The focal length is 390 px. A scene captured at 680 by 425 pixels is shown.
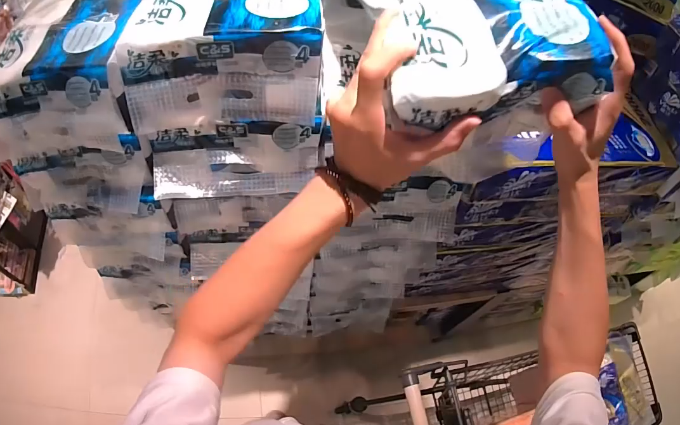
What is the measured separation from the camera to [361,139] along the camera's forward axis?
316 millimetres

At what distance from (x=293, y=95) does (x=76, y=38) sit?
0.818 feet

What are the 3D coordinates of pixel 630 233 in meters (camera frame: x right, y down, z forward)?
(0.751, 0.048, 0.804)

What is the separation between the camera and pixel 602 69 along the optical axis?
0.249m

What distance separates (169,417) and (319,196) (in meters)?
0.241

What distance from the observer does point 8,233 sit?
134.1 cm

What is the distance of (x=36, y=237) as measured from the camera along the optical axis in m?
1.488

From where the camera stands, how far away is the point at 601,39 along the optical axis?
9.74 inches

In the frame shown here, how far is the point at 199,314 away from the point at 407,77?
0.959 feet

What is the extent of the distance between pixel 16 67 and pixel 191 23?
0.208 metres

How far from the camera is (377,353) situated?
149.4 centimetres

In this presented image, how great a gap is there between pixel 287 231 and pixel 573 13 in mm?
335

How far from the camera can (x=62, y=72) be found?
29.4 centimetres

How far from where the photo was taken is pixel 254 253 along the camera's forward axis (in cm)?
37.6

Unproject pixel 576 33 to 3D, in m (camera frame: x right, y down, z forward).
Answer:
(0.194, -0.147, 0.252)

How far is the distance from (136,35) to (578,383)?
569mm

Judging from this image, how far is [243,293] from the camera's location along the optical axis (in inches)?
14.35

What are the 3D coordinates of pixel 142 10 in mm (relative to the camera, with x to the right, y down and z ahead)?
(-207, -218, 336)
